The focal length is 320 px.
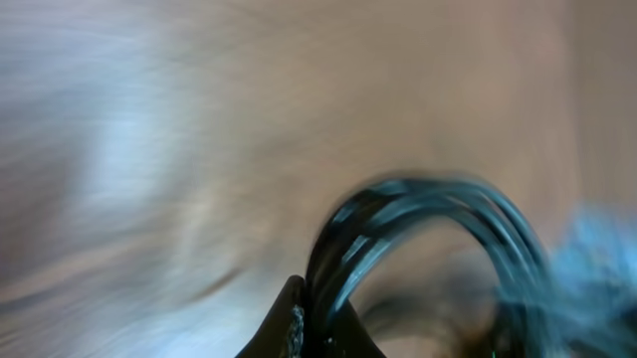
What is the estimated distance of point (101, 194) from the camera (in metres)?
0.179

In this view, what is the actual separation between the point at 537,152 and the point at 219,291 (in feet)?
1.936

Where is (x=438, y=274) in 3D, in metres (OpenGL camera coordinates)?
(0.141, -0.113, -0.381)

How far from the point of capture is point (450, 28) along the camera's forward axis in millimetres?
385

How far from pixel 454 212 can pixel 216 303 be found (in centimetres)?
30.4

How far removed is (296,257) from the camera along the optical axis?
0.263 metres

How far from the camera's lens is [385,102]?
32.0cm

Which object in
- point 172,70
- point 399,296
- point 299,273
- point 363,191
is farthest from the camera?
point 399,296

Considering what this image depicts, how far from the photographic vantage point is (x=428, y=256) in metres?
0.370

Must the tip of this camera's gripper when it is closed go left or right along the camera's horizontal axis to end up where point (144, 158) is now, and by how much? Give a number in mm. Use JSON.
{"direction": "left", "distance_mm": 103}

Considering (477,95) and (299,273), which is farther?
(477,95)

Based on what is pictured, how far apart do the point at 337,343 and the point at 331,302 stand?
1.6 cm

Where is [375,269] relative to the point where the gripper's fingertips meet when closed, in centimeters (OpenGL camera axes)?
(5.7, -5.6, -22.6)

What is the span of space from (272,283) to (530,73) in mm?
554

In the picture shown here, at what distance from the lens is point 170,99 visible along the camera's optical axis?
0.199 metres

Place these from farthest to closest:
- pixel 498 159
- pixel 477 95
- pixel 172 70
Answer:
pixel 498 159, pixel 477 95, pixel 172 70

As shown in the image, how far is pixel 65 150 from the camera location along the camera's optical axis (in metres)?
0.169

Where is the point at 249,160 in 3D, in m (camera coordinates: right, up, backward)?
(-0.051, 0.014, -0.234)

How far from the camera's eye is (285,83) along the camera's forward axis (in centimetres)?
24.9

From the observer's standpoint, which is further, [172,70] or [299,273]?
[299,273]

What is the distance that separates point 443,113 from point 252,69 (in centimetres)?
24.7

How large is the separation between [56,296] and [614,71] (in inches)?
35.43

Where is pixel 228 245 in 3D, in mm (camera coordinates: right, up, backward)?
(-64, -46, -227)

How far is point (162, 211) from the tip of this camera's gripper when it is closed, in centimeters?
14.2

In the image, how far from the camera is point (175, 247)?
0.205 m

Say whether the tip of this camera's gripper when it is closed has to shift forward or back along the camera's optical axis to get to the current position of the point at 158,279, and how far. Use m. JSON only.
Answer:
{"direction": "forward", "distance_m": 0.104}

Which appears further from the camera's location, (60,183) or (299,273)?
(299,273)
